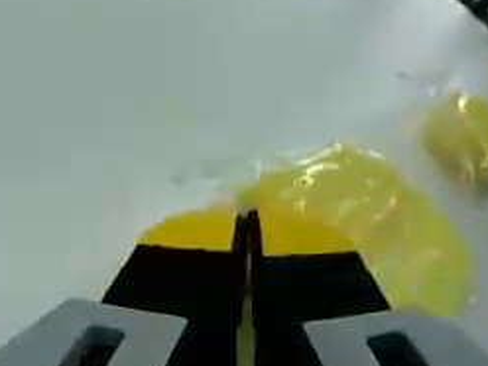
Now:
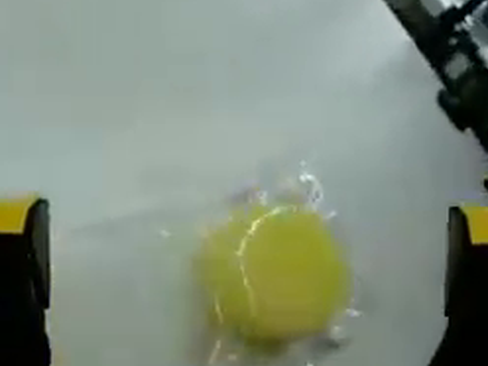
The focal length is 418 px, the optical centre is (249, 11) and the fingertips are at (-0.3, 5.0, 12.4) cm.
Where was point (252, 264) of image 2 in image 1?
[476, 124]
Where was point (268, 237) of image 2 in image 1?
[473, 100]
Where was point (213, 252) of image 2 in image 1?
[445, 121]
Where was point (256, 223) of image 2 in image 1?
[463, 94]
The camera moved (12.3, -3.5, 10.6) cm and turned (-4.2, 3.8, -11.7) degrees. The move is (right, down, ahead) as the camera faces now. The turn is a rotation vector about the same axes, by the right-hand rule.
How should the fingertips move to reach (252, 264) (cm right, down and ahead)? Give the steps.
Match in image 1: (476, 124)
Lens distortion: too large to triangulate
Depth by eye ≈ 16.8 cm
Right of the camera ≈ 0.1 cm
Down from the camera ≈ 11.7 cm
From the fingertips = (right, down, depth) − fingertips = (0.1, 11.7, 16.8) − (-0.3, 5.0, 12.4) = (0.4, 6.7, 4.4) cm
If I closed now, would that point be between the fingertips? no
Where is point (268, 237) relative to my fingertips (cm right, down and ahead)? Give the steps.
Match in image 1: (473, 100)
Lens distortion: too large to triangulate
Depth by eye ≈ 18.5 cm
Right of the camera ≈ 0.9 cm
Down from the camera ≈ 11.2 cm
From the fingertips = (right, down, depth) − fingertips = (0.9, 11.2, 18.5) − (-0.3, 5.0, 12.4) = (1.2, 6.2, 6.1) cm
If I closed now, would that point be between the fingertips? no
